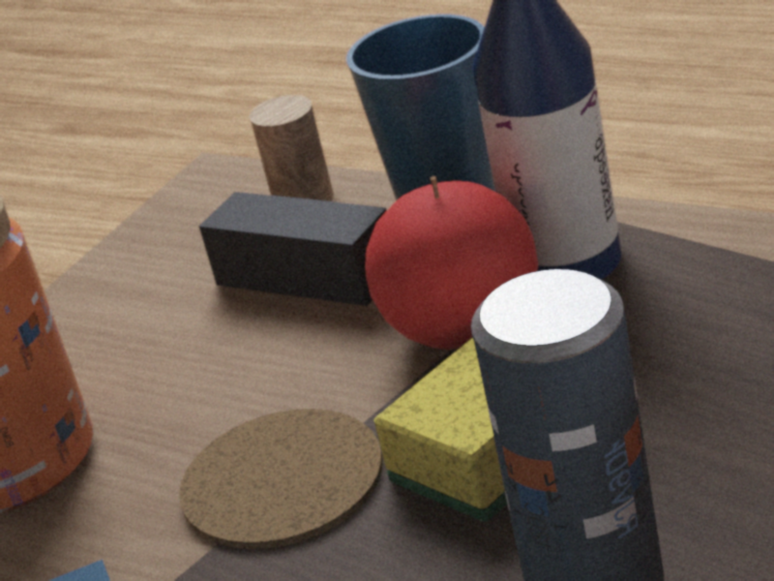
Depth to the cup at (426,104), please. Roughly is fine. 85cm.
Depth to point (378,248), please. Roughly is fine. 80cm.
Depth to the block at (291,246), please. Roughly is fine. 87cm.
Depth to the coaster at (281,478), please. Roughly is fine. 76cm.
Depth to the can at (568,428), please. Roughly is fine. 59cm.
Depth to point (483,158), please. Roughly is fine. 89cm.
